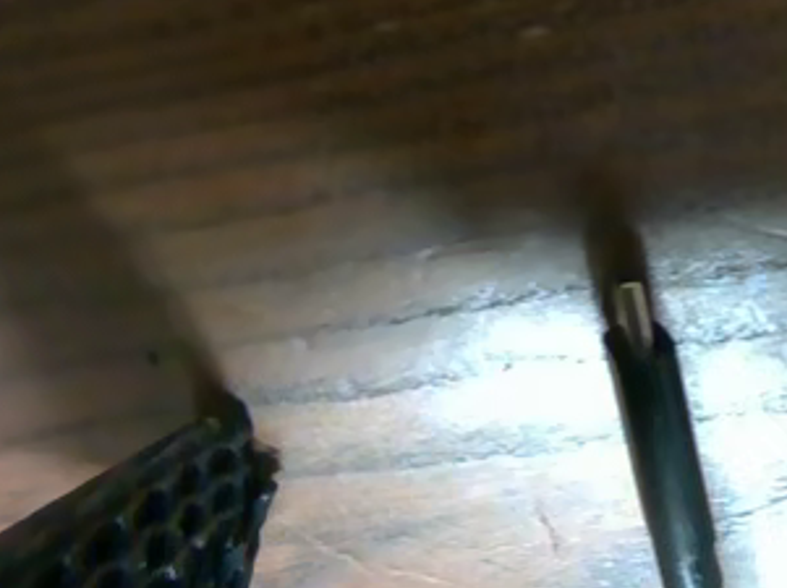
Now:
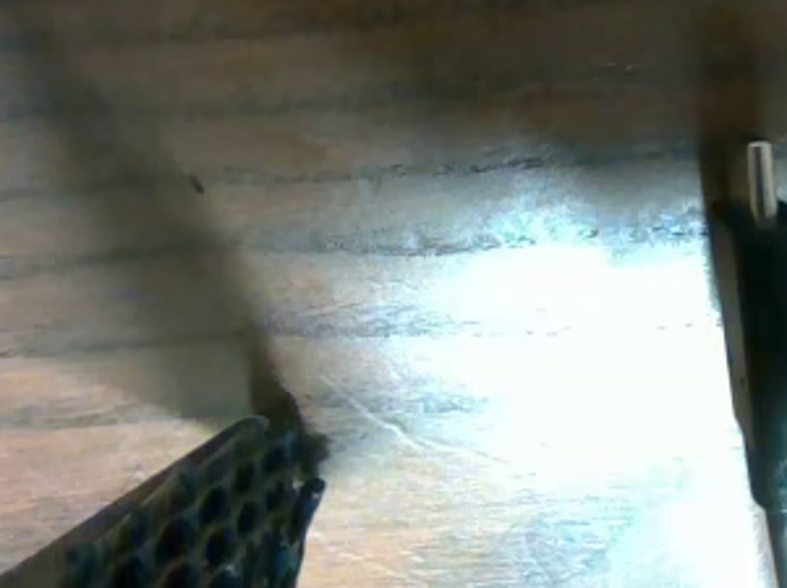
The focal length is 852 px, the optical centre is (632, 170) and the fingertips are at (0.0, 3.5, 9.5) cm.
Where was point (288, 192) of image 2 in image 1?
[233, 355]
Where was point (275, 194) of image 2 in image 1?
[223, 358]
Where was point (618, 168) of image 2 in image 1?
[522, 308]
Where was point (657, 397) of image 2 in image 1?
[587, 506]
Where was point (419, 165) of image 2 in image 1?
[346, 323]
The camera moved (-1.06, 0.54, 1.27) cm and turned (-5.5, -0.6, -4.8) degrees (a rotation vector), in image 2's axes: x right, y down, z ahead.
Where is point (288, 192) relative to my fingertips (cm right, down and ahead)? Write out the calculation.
Same point in image 1: (233, 355)
Lens distortion: small
Without the rotation = (233, 355) rotated by (5.5, 0.6, 4.8) degrees = (239, 237)
Shift in x = 239 − 288 = -49 px
Pixels from centre = 239 − 632 = -393 px
Depth = (focal length × move right − pixels from centre × move ahead) / shift = (852 × (-1.06) − (-393) × 1.27) / (-49) = (-903.12 − (-499.11)) / (-49) = -404.01 / (-49) = 8.2 cm
Right of the camera = (x − centre x) × depth / focal length = (288 − 632) × 8.2 / 852 = -3.3 cm
Down from the camera = (y − centre y) × depth / focal length = (192 − 170) × 8.2 / 852 = 0.2 cm
Offset = (right, down, depth) − fingertips = (-3.3, 0.2, 8.2) − (0.0, 3.5, 9.5) = (-3.3, -3.3, -1.3) cm
Between the fingers? no
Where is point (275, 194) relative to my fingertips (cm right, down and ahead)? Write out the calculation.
Same point in image 1: (223, 358)
Lens distortion: small
Without the rotation = (223, 358) rotated by (5.5, 0.6, 4.8) degrees = (229, 240)
Shift in x = 229 − 275 = -46 px
Pixels from centre = 229 − 632 = -403 px
Depth = (focal length × move right − pixels from centre × move ahead) / shift = (852 × (-1.06) − (-403) × 1.27) / (-46) = (-903.12 − (-511.81)) / (-46) = -391.31 / (-46) = 8.5 cm
Right of the camera = (x − centre x) × depth / focal length = (275 − 632) × 8.5 / 852 = -3.6 cm
Down from the camera = (y − centre y) × depth / focal length = (194 − 170) × 8.5 / 852 = 0.2 cm
Offset = (right, down, depth) − fingertips = (-3.6, 0.2, 8.5) − (0.0, 3.5, 9.5) = (-3.6, -3.3, -1.0) cm
Between the fingers? no
